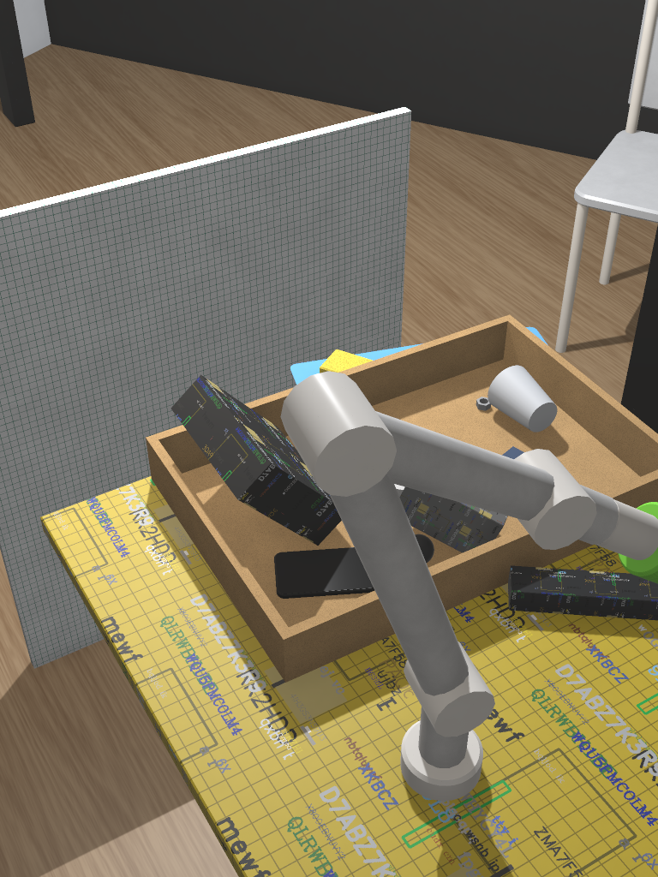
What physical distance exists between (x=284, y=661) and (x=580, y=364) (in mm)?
1855

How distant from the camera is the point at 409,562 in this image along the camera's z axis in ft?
3.042

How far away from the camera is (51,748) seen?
6.615 ft

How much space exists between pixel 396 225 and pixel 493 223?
1.564m

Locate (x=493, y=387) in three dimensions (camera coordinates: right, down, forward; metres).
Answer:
(0.237, -0.074, 1.616)

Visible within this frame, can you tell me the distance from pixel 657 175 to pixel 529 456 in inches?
75.26

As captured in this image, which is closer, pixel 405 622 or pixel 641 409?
pixel 405 622

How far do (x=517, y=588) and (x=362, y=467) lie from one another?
1.905 feet

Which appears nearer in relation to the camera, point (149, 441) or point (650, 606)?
point (650, 606)

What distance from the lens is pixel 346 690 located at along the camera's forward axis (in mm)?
1269

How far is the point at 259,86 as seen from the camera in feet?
14.119

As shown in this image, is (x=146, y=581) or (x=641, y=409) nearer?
(x=146, y=581)

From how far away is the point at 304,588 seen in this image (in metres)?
1.373

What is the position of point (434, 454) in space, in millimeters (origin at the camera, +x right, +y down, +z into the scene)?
(84, 13, 886)

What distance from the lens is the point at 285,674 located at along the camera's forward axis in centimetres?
126.8

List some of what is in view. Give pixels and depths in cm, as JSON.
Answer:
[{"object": "cup", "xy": [522, 398], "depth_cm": 158.2}]

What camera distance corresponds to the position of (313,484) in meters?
1.406

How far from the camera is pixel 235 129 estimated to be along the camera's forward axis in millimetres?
4021
